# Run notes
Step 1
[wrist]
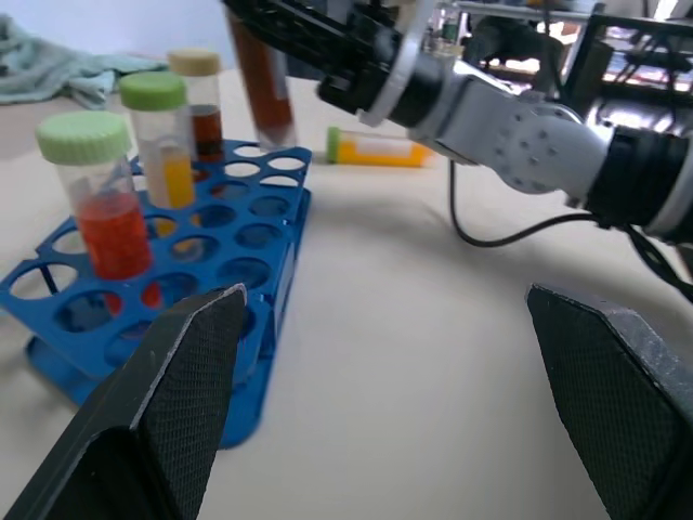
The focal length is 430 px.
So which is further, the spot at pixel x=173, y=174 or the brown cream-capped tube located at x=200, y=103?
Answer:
the brown cream-capped tube located at x=200, y=103
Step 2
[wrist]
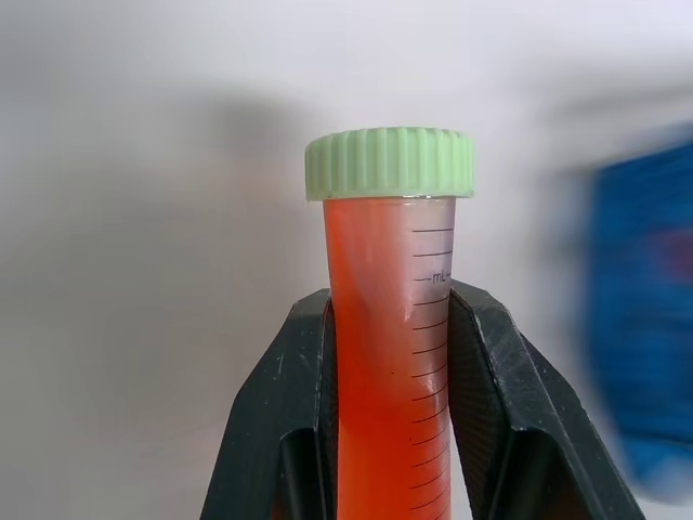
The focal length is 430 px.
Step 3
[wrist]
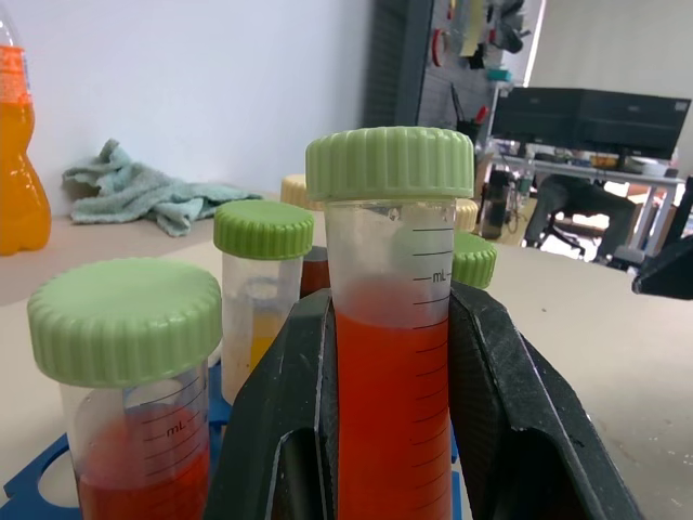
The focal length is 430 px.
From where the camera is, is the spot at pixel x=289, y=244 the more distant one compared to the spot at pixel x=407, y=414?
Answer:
yes
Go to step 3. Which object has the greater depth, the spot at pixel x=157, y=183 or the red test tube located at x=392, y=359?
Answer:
the spot at pixel x=157, y=183
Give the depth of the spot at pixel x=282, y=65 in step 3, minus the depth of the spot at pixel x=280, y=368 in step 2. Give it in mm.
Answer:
757 millimeters
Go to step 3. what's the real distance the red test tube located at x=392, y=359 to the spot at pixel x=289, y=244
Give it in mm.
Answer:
around 71 millimeters
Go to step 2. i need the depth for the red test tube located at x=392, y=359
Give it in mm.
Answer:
around 79 millimeters
